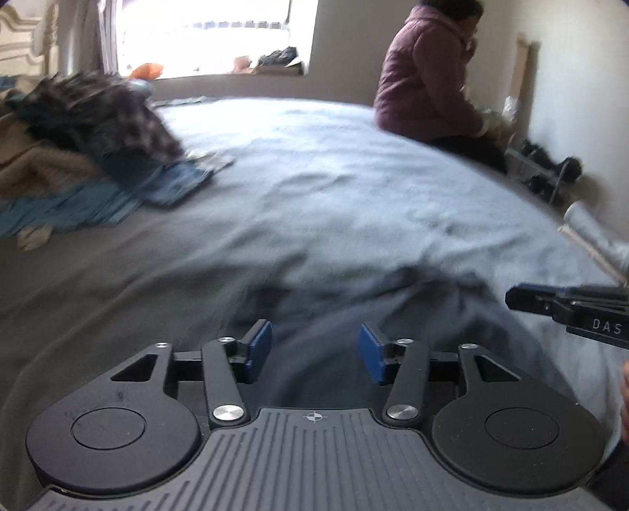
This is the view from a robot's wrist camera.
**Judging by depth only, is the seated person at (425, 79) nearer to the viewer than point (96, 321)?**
No.

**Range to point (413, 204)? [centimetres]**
Approximately 47 cm.

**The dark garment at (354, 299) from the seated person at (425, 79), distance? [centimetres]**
Approximately 96 cm.

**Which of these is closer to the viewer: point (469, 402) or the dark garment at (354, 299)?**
Point (469, 402).

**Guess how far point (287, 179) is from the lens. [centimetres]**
Approximately 49 cm.

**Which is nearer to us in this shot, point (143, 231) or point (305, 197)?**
Point (143, 231).

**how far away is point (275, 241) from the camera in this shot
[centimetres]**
Approximately 33 cm.

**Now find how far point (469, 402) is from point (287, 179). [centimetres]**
Approximately 48 cm.

